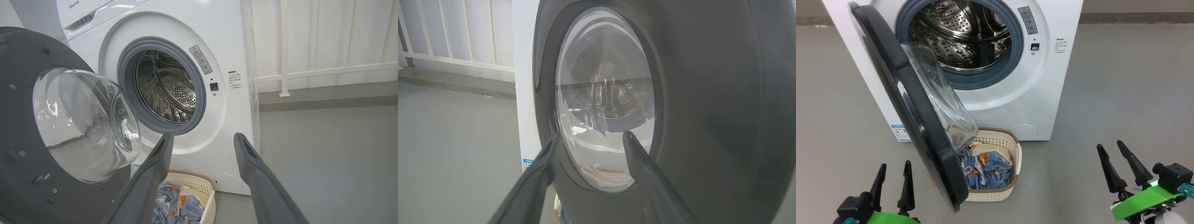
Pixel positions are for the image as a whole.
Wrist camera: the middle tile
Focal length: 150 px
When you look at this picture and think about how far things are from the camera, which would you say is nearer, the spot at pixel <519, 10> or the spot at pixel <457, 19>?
spot at pixel <519, 10>
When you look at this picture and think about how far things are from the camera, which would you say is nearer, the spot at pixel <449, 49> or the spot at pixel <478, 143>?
spot at pixel <478, 143>
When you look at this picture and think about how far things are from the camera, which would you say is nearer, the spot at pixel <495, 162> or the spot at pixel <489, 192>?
spot at pixel <489, 192>
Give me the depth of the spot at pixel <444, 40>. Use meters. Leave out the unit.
1.054
